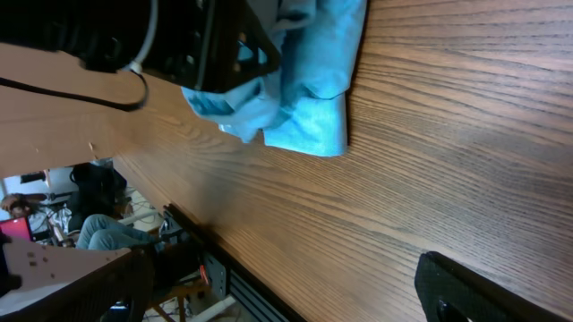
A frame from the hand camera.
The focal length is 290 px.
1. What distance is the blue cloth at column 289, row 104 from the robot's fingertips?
23.6 centimeters
